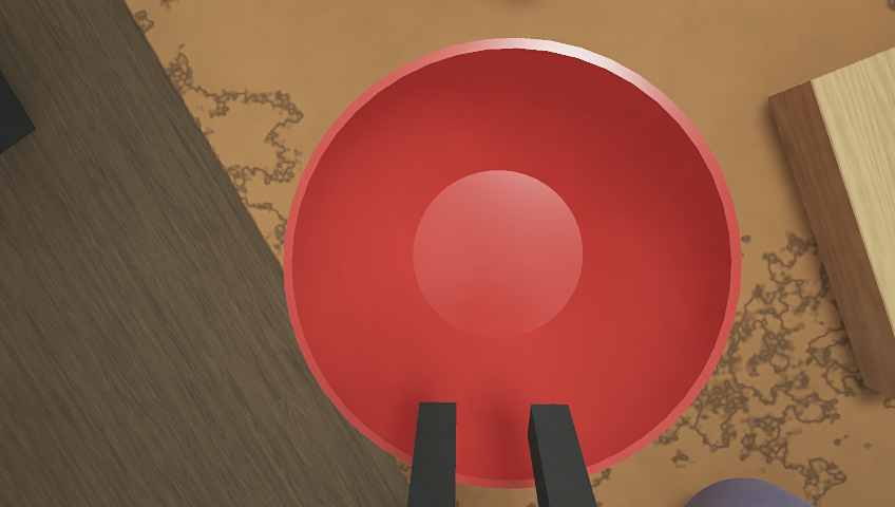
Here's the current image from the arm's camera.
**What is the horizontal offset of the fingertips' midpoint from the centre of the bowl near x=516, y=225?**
Roughly 4.1 centimeters.

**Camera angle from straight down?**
Roughly 8°.

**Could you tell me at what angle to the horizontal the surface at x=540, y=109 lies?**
Roughly 61°.

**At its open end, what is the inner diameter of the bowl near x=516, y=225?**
Roughly 15.0 centimeters.

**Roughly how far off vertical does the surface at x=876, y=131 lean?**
Roughly 90°.

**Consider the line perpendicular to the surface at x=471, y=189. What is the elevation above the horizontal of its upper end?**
Roughly 90°.

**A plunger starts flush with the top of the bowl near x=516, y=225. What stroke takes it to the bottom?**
Roughly 6.3 centimeters.

